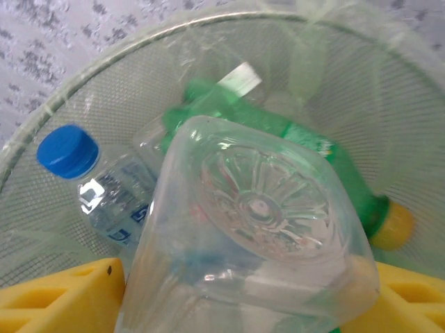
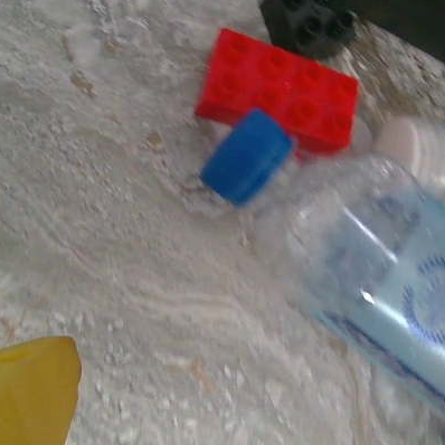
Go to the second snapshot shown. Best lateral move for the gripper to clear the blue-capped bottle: left.
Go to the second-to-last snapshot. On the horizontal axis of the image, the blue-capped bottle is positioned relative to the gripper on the left.
